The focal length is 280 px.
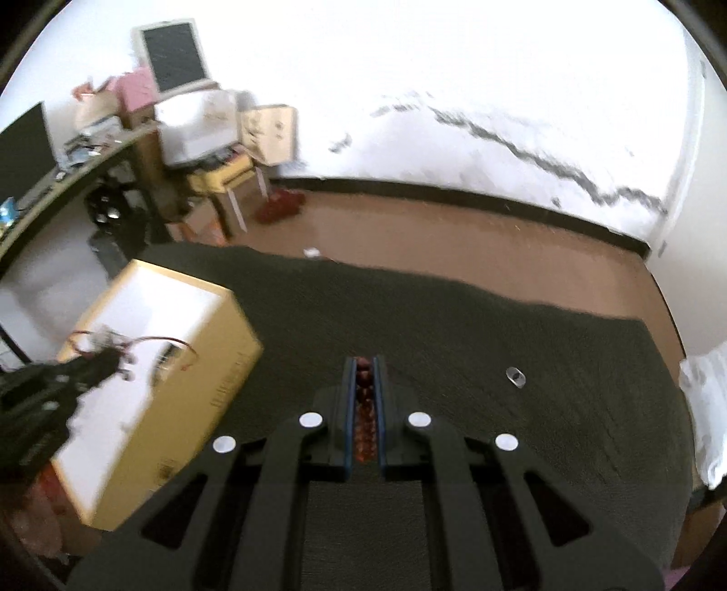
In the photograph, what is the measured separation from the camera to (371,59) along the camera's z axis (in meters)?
0.986

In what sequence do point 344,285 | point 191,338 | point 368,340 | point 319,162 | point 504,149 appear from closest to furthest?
point 191,338, point 368,340, point 344,285, point 504,149, point 319,162

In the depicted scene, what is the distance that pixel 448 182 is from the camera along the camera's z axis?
1.356m

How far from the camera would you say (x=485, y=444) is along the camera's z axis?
6.5cm

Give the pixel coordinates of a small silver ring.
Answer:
(515, 377)

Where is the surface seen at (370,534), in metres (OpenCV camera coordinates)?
(0.005, 0.218, 0.188)

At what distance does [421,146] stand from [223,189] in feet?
3.325

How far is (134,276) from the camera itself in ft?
1.097

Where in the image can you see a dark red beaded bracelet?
(364,409)

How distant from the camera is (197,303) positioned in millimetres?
322

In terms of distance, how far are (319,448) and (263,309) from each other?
350mm

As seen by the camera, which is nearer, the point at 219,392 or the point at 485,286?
the point at 219,392

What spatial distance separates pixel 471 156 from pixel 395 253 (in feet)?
2.197

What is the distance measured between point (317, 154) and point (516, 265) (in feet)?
4.037

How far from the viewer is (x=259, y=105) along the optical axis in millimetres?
1284

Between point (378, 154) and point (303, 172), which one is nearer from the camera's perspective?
point (378, 154)

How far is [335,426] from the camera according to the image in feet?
0.248

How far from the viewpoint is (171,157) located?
3.288 feet

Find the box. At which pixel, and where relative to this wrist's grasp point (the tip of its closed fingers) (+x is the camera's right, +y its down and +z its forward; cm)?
[226,363], offset (-15.8, 3.8, 15.4)

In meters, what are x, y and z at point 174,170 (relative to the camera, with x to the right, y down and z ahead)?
(-0.921, -0.617, 1.006)
